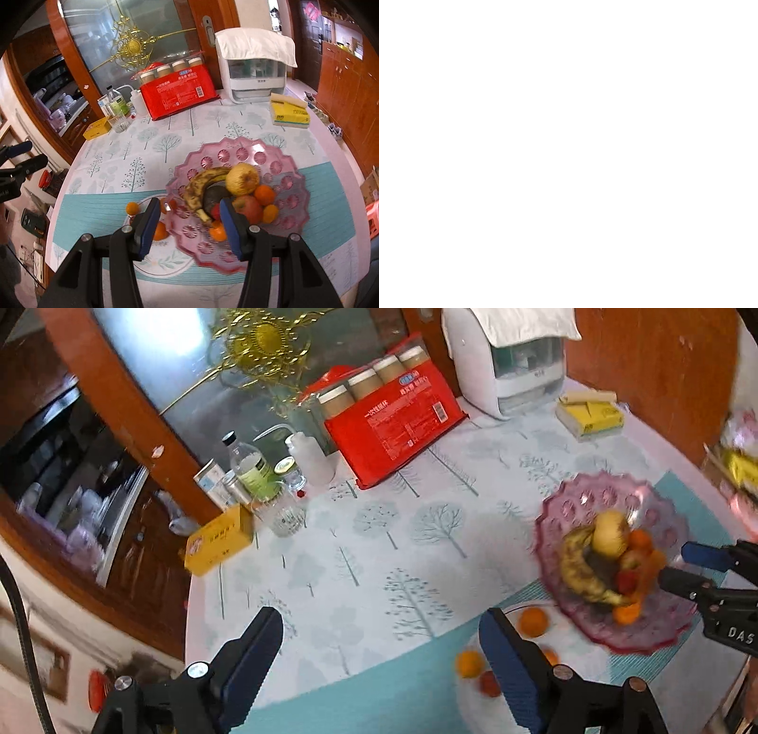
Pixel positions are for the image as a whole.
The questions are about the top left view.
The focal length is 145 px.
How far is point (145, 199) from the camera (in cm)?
36.1
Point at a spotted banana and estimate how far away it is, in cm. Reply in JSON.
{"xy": [201, 182], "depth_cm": 28.2}
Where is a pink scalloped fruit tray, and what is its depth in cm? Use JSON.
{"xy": [292, 165], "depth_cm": 24.4}
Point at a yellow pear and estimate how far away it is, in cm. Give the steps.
Pixel: (241, 179)
Edge pixels: (230, 193), (254, 166)
Size in pixels = sqrt((254 - 230)^2 + (193 - 166)^2) = 36 px
Actual size: about 7.0 cm
Distance from the camera = focal length * actual size / size in pixels = 145 * 7.0 / 36 = 28.2 cm
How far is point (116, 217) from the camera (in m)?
0.343
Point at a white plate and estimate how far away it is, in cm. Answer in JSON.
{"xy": [165, 265], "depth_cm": 24.5}
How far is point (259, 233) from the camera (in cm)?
7.0
